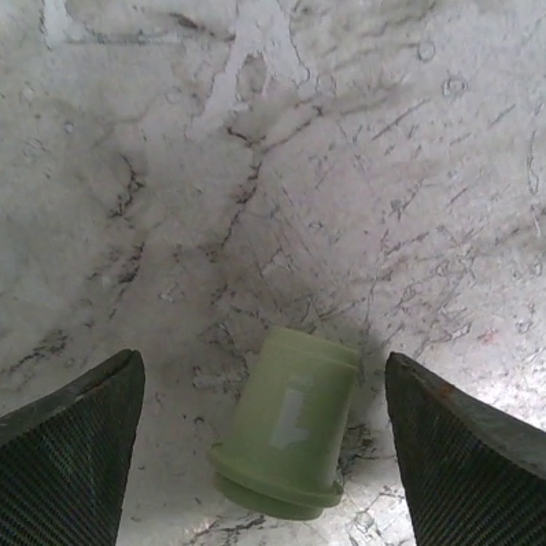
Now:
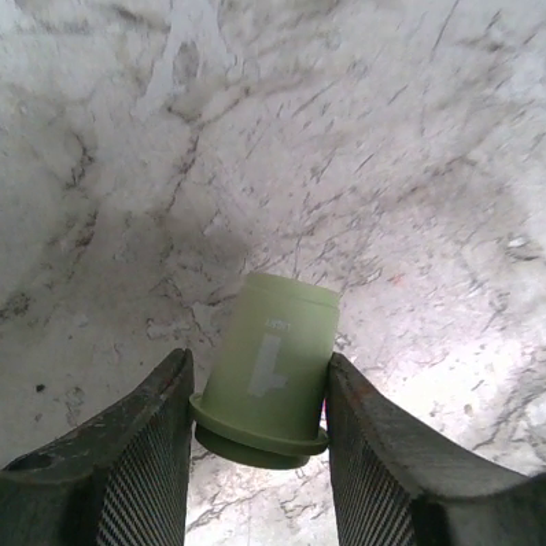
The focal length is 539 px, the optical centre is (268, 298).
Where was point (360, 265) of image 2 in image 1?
[444, 318]
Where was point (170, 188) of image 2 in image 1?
[226, 220]
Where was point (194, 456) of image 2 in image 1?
[239, 524]
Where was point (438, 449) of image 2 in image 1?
on the gripper
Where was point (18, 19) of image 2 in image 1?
[68, 29]
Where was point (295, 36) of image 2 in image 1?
[380, 46]
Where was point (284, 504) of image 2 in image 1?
out of view
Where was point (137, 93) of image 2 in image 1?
[194, 112]
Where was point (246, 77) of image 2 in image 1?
[319, 94]
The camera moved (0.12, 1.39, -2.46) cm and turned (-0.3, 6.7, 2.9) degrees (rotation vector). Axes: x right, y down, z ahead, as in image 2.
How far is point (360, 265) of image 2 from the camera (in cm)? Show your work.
In image 1: (444, 318)
Lens distortion: small
Without the rotation = (444, 318) rotated by (0.3, -6.7, -2.9) degrees = (377, 308)
Shift in y = 308 - 265 = 43 px
Pixels from centre = 308 - 298 = 10 px
Depth = (focal length * move down - pixels from centre * move ahead) / shift = (539 * 1.39 - 10 * (-2.46)) / 43 = (749.21 - (-24.6)) / 43 = 773.81 / 43 = 18.0 cm
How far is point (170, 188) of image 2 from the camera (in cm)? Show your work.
In image 1: (226, 220)
Lens distortion: small
Without the rotation = (226, 220) rotated by (0.3, -6.7, -2.9) degrees = (158, 220)
Shift in y = 220 - 188 = 32 px
Pixels from centre = 220 - 298 = -78 px
Depth = (focal length * move down - pixels from centre * move ahead) / shift = (539 * 1.39 - (-78) * (-2.46)) / 32 = (749.21 - 191.88) / 32 = 557.33 / 32 = 17.4 cm
